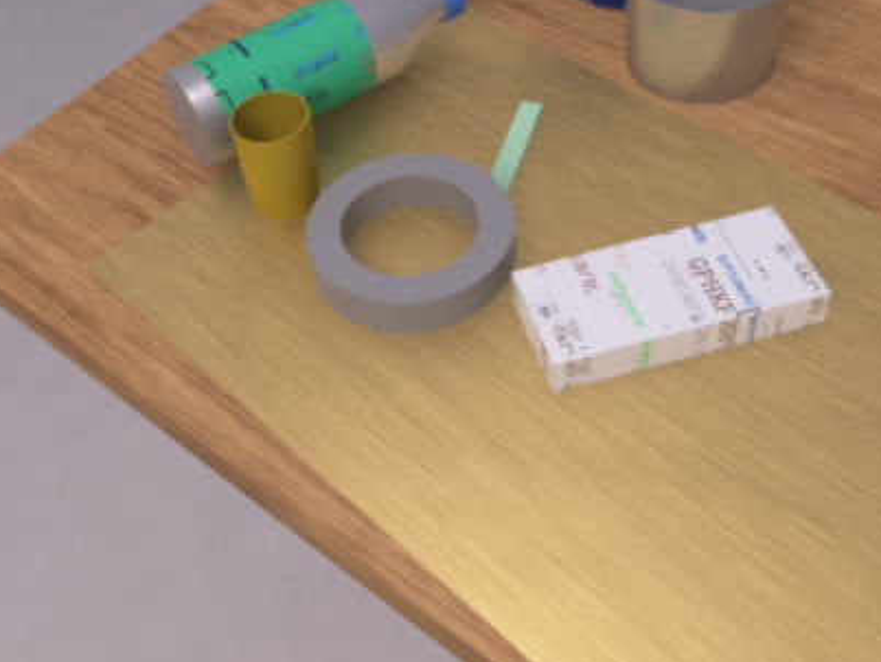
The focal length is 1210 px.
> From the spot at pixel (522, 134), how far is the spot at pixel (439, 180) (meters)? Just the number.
0.077
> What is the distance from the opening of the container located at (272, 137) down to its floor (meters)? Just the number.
0.060
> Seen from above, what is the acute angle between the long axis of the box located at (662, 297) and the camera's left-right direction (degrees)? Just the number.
16
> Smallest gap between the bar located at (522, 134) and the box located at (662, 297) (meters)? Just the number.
0.077
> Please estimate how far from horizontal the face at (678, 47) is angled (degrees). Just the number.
89
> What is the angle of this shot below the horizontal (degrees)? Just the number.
51
